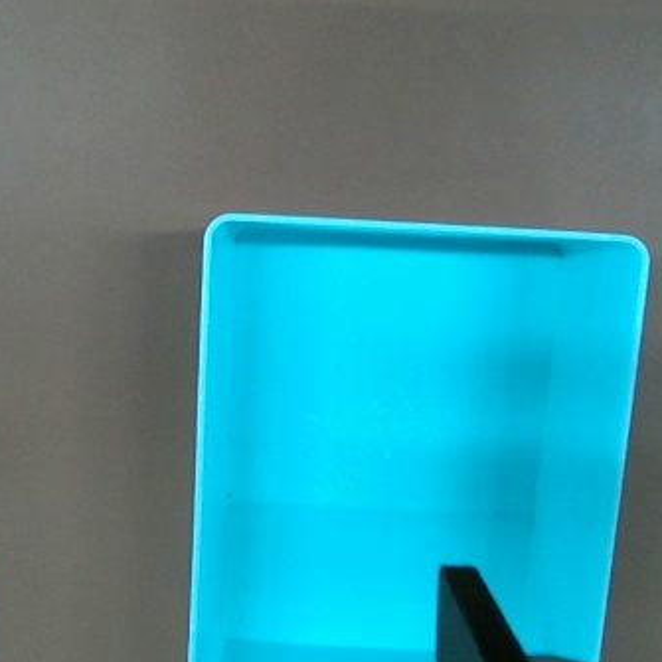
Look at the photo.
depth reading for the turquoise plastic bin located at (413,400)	522mm.
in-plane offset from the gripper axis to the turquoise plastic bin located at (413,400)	Right by 111mm, down by 48mm.
